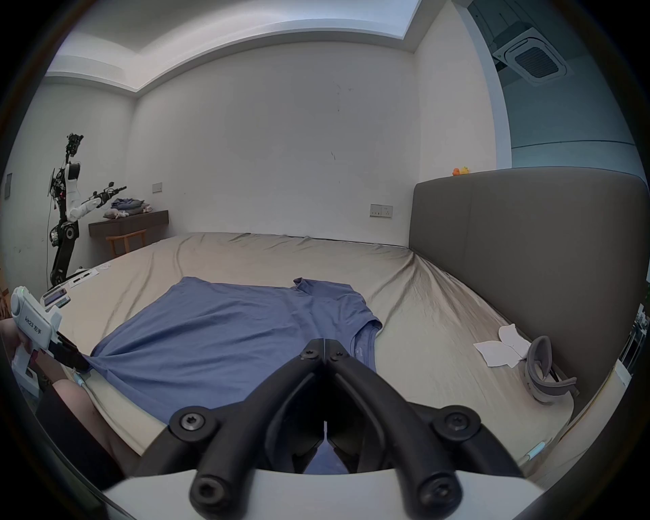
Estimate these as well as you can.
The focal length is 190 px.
How far does point (461, 385) lie from the point of view of this shot, in cm? Digits only.
25.9
Between point (252, 294) and point (432, 279), what's the distance, in cm? Digits only.
74.7
What's the range from the camera to point (269, 366), in cm? Digits only.
32.2
How far is point (252, 294) from me, looking through this camera, in cm? Digits only.
59.0
Is point (432, 279) further back in the scene than point (202, 302)? Return a boolean.
true
Are the camera and point (333, 109) more than 200 cm apart? Return a boolean.
false
Estimate the distance from the camera to point (381, 107). Give it in cm. Digits only.
116.0
